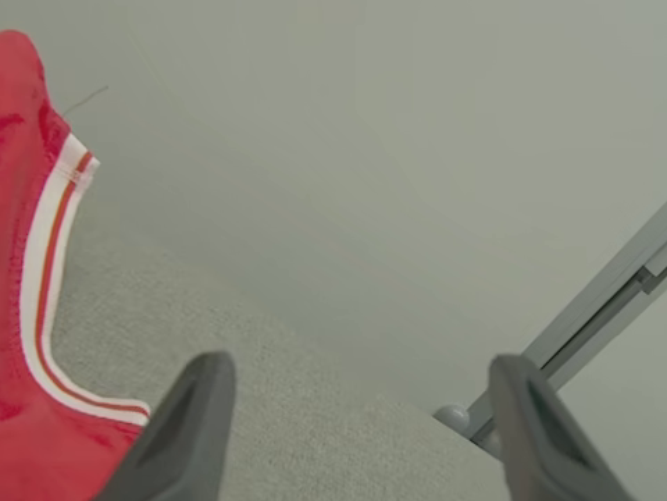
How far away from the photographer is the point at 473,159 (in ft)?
2.148

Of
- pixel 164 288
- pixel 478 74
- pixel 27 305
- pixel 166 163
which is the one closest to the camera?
pixel 27 305

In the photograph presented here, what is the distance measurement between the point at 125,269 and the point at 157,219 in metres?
0.347

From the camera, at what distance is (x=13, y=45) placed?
308 millimetres

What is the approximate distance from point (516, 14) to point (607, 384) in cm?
39.3

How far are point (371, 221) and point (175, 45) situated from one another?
24.6cm

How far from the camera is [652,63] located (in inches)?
23.75

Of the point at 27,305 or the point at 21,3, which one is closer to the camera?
the point at 27,305

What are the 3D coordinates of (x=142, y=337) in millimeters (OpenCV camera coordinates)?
(-93, 43, 339)

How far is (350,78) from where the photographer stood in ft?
2.131

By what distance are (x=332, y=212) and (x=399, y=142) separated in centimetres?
9.7

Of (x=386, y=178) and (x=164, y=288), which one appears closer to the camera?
(x=164, y=288)

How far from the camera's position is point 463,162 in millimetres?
657

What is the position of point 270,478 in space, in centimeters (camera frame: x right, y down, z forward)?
(-2.9, 10.3, 30.3)

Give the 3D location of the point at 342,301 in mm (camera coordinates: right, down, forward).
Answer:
(11, 55, 727)

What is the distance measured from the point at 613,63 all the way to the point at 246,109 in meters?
0.339

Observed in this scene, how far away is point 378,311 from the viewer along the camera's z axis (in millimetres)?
725

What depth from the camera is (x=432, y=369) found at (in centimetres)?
73.9

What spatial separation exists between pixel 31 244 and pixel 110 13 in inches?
17.40

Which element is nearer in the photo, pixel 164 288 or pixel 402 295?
pixel 164 288

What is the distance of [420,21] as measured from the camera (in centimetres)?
62.4

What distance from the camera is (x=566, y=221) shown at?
660mm

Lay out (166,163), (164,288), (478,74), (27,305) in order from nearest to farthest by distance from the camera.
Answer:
(27,305) → (164,288) → (478,74) → (166,163)
